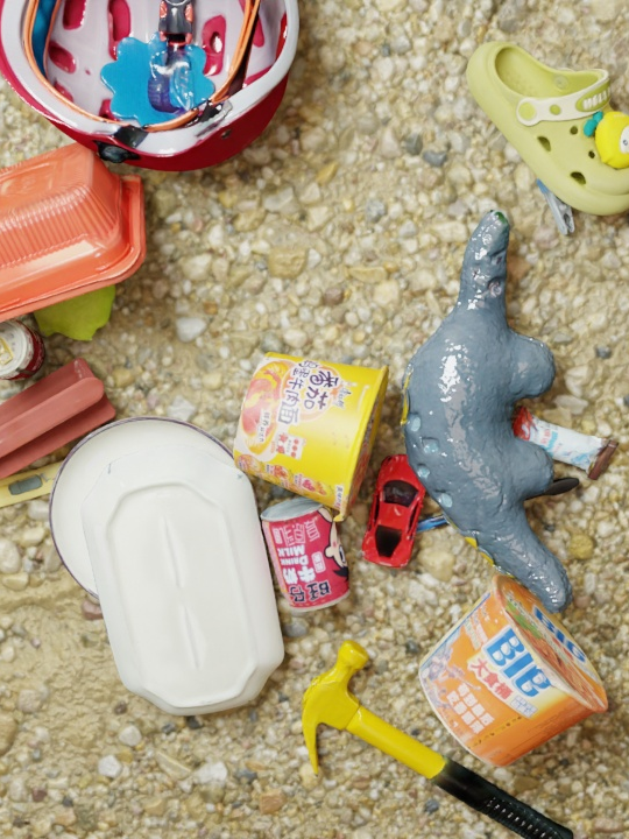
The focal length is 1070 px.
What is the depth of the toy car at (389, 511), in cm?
99.7
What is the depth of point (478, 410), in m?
0.902
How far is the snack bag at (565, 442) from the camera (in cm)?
99.0
